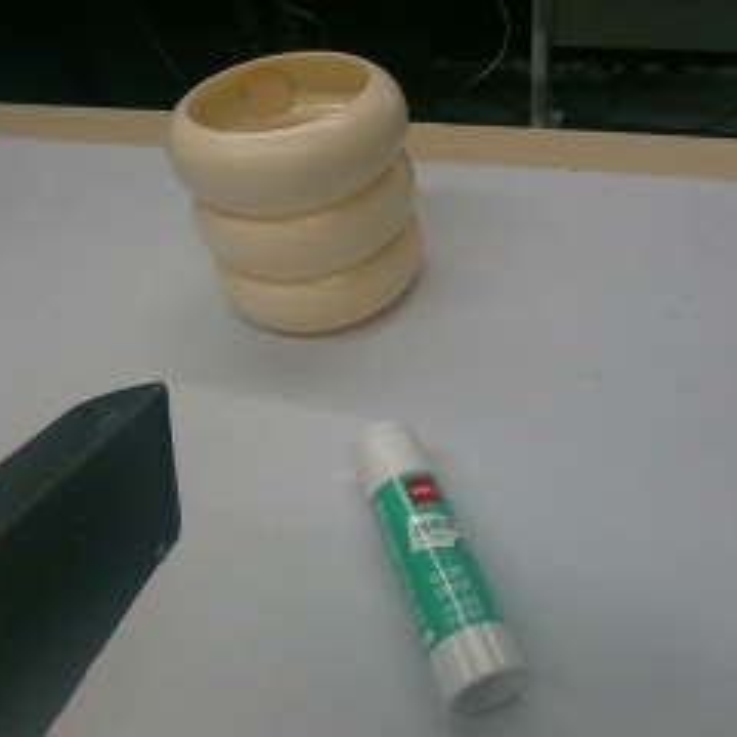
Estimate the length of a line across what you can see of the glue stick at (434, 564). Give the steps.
True span ≈ 2.2 cm
Edge pixels: (404, 579), (471, 548)
Apparent span = √((471 - 404)² + (579 - 548)²) = 74 px
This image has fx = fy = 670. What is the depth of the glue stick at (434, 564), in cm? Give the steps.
Depth = focal length · true span / apparent span = 670 · 2.2 / 74 = 19.9 cm
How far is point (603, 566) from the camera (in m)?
0.217
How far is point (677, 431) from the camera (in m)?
0.253
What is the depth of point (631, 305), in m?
0.306
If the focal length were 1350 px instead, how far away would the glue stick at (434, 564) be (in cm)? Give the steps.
Depth = focal length · true span / apparent span = 1350 · 2.2 / 74 = 40.1 cm
